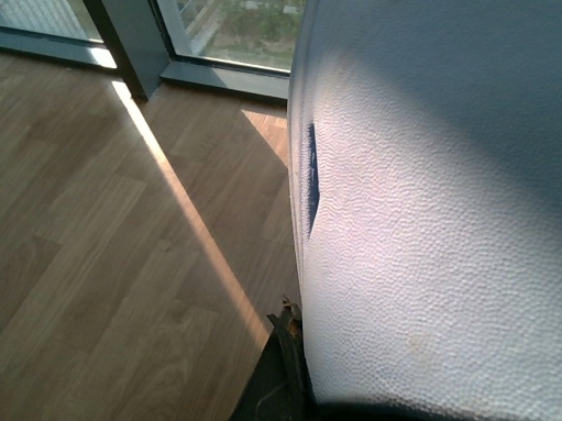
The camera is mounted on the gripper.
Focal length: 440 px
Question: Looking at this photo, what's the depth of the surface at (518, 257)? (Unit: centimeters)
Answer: 5.9 cm

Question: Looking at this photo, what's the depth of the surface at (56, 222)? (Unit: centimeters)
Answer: 95.4 cm

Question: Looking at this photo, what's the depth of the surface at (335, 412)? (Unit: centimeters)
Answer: 6.7 cm

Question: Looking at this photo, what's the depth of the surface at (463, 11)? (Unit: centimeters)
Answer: 7.3 cm

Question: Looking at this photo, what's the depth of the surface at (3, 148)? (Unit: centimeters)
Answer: 111.3 cm

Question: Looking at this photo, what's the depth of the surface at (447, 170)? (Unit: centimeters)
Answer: 6.4 cm

